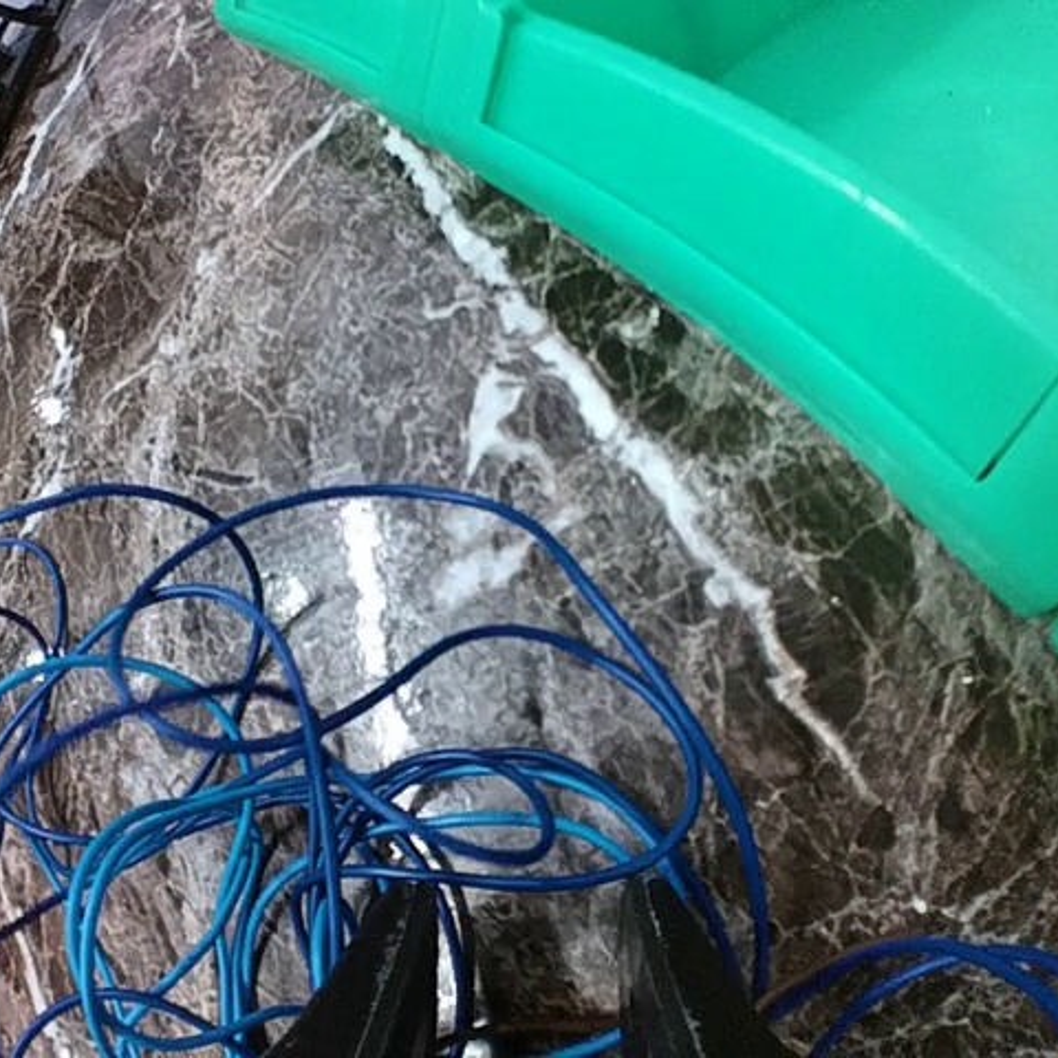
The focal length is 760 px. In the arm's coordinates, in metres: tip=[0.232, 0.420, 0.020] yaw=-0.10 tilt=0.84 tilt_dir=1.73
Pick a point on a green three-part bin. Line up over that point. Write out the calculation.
Green three-part bin: pixel (878, 232)
Where the gripper would land: (546, 906)
Error right in the picture ≈ 0.051 m
Error up in the picture ≈ 0.070 m
Picture right, in the arm's axes = (cos(yaw), sin(yaw)) = (cos(-0.10), sin(-0.10)) = (0.995, -0.100)
Picture up, in the arm's axes = (-sin(yaw), cos(yaw)) = (0.100, 0.995)
Move = error right × picture right + error up × picture up = 0.051 × (0.995, -0.100) + 0.070 × (0.100, 0.995) = (0.058, 0.065) m
Target = tip + move = (0.232, 0.420) + (0.058, 0.065) = (0.290, 0.485) m
Distance to move = √(0.058² + 0.065²) = 0.087 m
Lined up before moving (within 0.02 m)? 0.087 ≥ 0.02, so no
